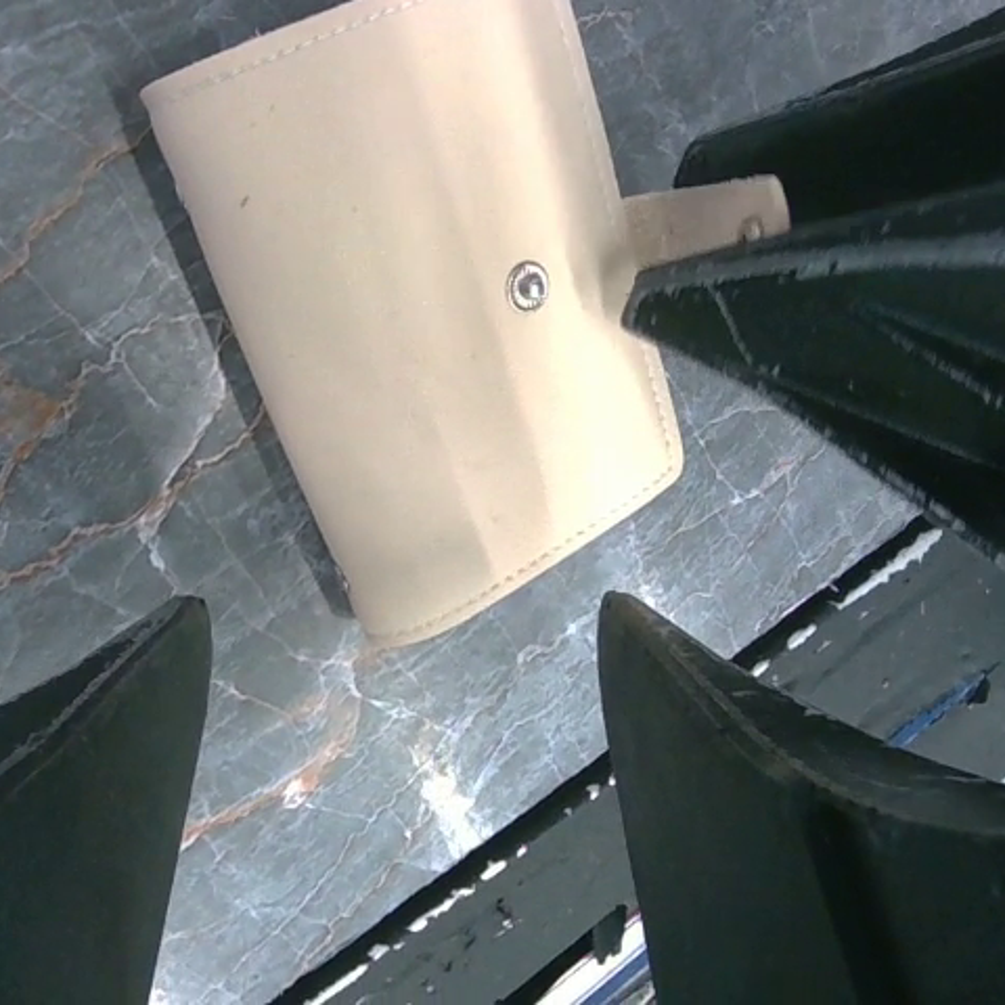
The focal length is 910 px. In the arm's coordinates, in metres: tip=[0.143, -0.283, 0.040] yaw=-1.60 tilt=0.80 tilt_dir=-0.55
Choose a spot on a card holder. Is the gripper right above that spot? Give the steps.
Card holder: at (426, 246)
Spot straight below the gripper: (348, 584)
Gap right in the picture ≈ 0.010 m
Gap up in the picture ≈ 0.060 m
Picture right, in the arm's axes = (cos(yaw), sin(yaw)) = (cos(-1.60), sin(-1.60)) = (-0.029, -1.000)
Picture up, in the arm's axes = (-sin(yaw), cos(yaw)) = (1.000, -0.029)
Move = gap right * picture right + gap up * picture up = 0.010 * (-0.029, -1.000) + 0.060 * (1.000, -0.029) = (0.060, -0.012) m
Target = tip + move = (0.143, -0.283) + (0.060, -0.012) = (0.203, -0.295) m
Distance to move = sqrt(0.060^2 + (-0.012)^2) = 0.061 m
Lined up (within 0.02 m)? 0.061 >= 0.02, so no
